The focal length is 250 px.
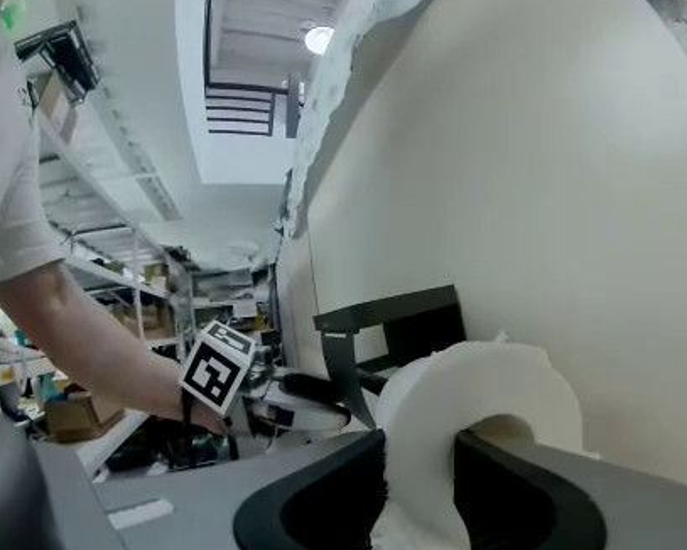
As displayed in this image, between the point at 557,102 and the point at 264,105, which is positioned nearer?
the point at 557,102

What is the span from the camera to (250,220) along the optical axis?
3.543 metres

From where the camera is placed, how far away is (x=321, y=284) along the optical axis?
0.776 meters

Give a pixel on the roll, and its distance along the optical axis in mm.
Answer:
(476, 397), 88 mm

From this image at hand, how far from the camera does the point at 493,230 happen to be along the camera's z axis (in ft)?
0.590

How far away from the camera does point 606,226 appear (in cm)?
9.6

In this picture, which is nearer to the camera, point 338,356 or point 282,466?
point 282,466

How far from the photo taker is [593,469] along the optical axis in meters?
0.038

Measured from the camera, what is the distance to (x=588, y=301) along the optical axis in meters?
0.107

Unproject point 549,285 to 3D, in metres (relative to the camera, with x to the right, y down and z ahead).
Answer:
(0.135, 0.004, 0.134)

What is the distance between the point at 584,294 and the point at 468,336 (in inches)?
4.56

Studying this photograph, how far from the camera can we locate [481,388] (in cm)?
8.9

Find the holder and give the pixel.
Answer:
[390,324]

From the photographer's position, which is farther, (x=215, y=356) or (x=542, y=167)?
(x=215, y=356)

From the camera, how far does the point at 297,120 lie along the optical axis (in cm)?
339.0

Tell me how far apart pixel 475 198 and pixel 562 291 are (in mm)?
110

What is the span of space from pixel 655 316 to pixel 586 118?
5.04 inches

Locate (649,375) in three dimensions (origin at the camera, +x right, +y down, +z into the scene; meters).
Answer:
(0.162, 0.051, 0.067)

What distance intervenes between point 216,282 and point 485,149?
12.524 ft
